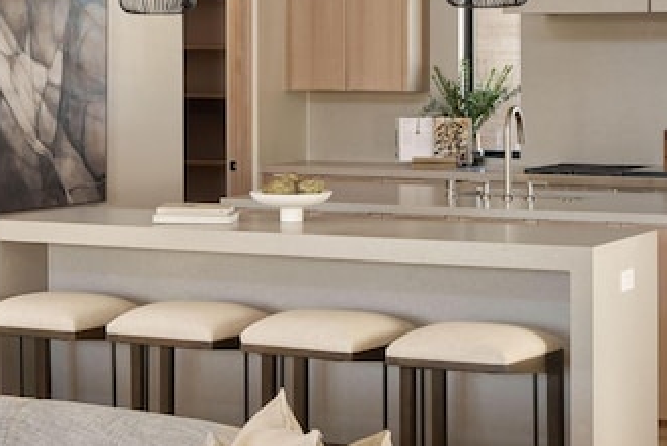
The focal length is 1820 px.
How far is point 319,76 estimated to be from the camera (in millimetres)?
9992

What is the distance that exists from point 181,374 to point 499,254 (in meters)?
1.48

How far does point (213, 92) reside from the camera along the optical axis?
1031 centimetres

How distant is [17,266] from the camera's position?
21.6ft

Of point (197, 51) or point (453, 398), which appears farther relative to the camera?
point (197, 51)

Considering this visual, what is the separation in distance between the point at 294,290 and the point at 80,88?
2519 millimetres

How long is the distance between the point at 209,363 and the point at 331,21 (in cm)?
384

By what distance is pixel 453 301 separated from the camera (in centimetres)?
594

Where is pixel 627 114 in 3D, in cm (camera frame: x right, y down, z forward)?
(152, -56, 943)

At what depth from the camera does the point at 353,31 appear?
32.5ft

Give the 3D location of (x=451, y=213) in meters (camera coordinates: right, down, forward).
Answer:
(0.45, -0.04, 6.96)

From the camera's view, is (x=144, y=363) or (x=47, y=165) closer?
(x=144, y=363)

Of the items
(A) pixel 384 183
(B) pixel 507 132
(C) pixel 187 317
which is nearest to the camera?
(C) pixel 187 317

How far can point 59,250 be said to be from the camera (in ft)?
21.9

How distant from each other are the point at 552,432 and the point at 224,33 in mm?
5095

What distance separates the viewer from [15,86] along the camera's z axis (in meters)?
7.89

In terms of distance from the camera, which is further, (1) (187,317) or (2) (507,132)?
(2) (507,132)

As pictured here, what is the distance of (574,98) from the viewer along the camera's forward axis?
955 cm

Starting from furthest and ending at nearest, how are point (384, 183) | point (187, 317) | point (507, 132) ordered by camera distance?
point (384, 183) → point (507, 132) → point (187, 317)

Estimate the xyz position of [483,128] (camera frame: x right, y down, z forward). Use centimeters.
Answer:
(82, -51, 993)

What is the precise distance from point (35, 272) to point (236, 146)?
10.6 ft

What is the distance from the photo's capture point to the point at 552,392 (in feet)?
18.1

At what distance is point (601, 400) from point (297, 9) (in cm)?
492
